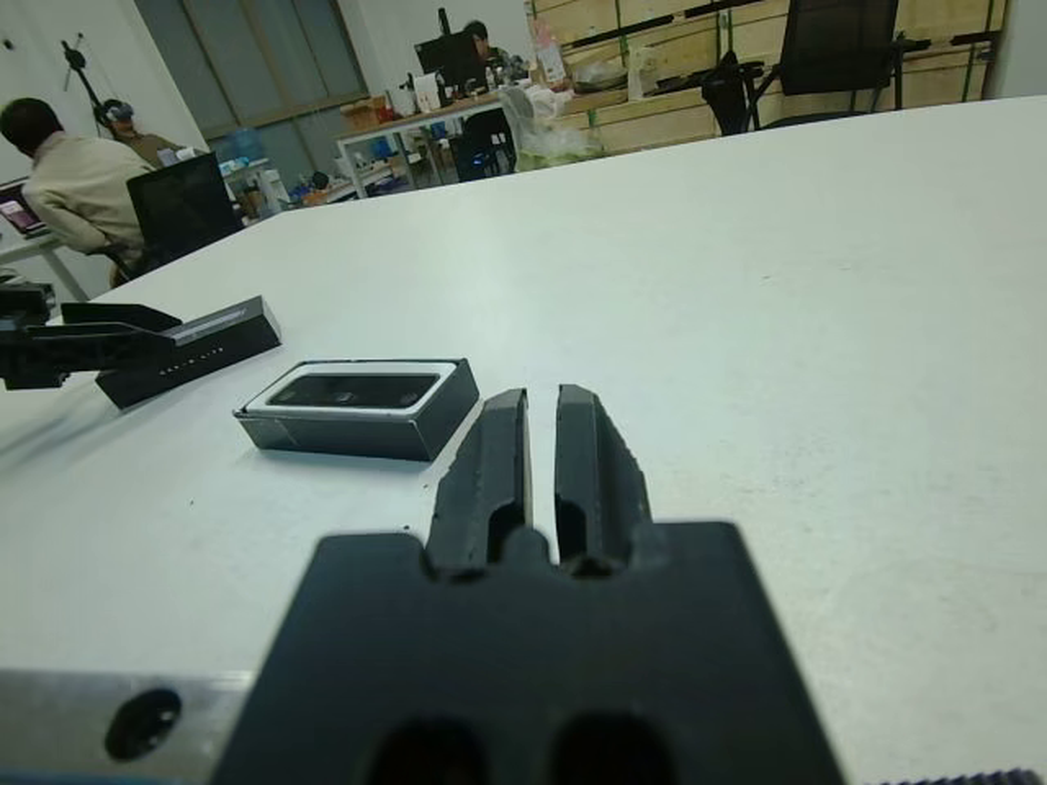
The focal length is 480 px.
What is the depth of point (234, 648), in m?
0.15
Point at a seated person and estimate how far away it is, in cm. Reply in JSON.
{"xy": [58, 165], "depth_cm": 172.6}
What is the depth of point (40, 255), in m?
2.14
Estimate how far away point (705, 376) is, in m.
0.21
